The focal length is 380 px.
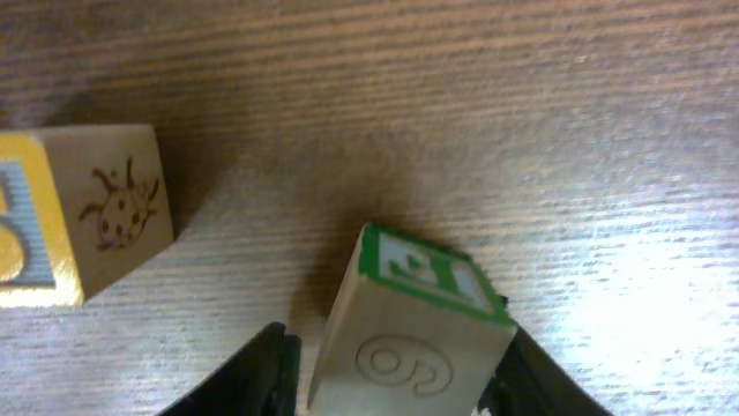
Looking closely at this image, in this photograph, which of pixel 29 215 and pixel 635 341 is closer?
pixel 29 215

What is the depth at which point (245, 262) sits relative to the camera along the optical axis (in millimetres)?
96

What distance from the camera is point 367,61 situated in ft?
0.271

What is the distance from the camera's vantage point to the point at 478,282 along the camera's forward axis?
0.272ft

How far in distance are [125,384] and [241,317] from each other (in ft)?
0.142

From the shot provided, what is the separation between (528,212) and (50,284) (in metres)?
0.098

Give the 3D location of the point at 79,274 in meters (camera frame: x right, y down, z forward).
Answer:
(-0.050, 0.012, 0.065)

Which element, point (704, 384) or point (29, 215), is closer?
point (29, 215)

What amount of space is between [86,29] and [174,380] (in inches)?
3.66

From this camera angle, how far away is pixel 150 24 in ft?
0.271

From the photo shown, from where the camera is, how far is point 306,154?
8.8 centimetres

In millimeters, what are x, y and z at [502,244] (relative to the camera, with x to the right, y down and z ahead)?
(34, 9, 92)

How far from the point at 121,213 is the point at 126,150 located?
1.3cm

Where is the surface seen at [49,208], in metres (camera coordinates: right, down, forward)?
(-0.052, 0.000, 0.061)

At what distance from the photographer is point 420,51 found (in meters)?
0.082

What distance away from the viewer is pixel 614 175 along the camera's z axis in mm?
86

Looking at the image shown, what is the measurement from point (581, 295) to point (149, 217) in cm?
10.6

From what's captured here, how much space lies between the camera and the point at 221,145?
0.089 meters

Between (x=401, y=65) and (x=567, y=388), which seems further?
(x=401, y=65)

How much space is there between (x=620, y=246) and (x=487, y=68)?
5.4 cm

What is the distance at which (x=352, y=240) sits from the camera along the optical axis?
0.093m
